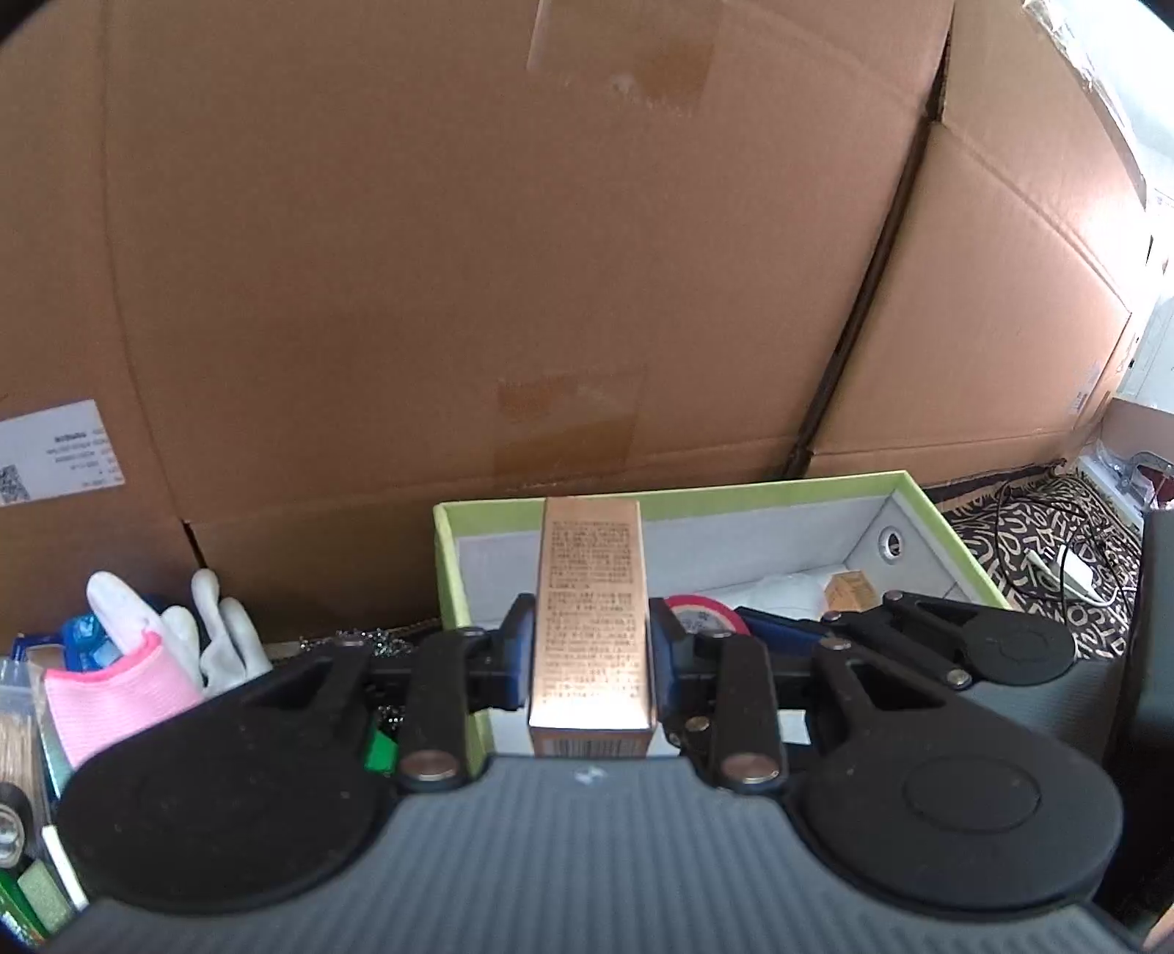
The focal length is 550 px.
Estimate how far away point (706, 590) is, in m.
0.32
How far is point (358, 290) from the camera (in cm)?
16.4
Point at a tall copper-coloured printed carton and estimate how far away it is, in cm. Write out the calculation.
Position in the image: (591, 624)
Endpoints: (536, 627), (649, 627)
Size in the image = 649 - 536 = 113 px
Physical size ≈ 2.7 cm
Distance from the camera = focal length × physical size / size in the image = 550 × 2.7 / 113 = 13.1 cm
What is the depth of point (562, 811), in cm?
5.3
